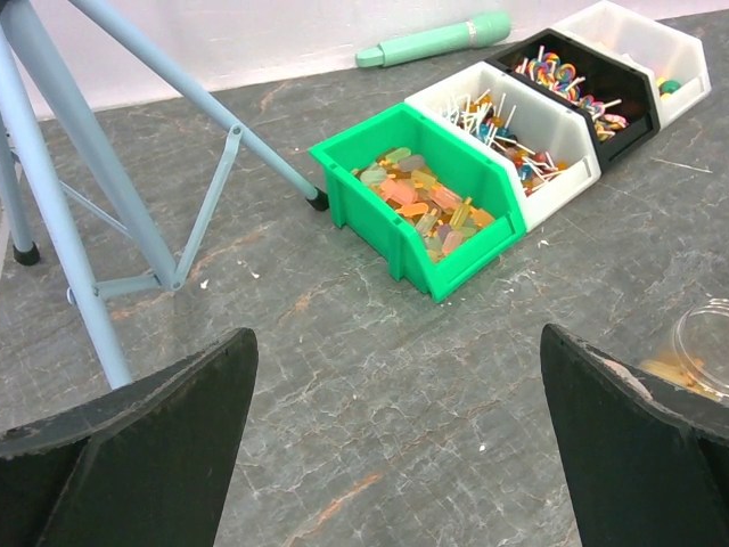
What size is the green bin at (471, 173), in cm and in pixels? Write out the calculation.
True span ≈ 18.3 cm
Edge pixels: (349, 130), (488, 261)
Span in the image = sqrt((488 - 349)^2 + (261 - 130)^2) = 191 px
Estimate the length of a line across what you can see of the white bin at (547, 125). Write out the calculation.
True span ≈ 18.7 cm
Edge pixels: (458, 72), (576, 195)
Span in the image = sqrt((576 - 458)^2 + (195 - 72)^2) = 170 px
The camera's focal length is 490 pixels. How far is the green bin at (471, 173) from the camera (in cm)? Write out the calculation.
Distance from the camera = focal length * true span / span in the image = 490 * 18.3 / 191 = 46.9 cm
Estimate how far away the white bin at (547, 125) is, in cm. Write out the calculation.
Distance from the camera = focal length * true span / span in the image = 490 * 18.7 / 170 = 53.9 cm
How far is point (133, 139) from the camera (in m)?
0.587
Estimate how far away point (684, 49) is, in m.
0.604
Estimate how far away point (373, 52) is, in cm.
66.6
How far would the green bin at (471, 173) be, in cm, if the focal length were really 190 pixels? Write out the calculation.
Distance from the camera = focal length * true span / span in the image = 190 * 18.3 / 191 = 18.2 cm
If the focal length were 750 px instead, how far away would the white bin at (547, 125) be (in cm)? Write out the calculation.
Distance from the camera = focal length * true span / span in the image = 750 * 18.7 / 170 = 82.5 cm
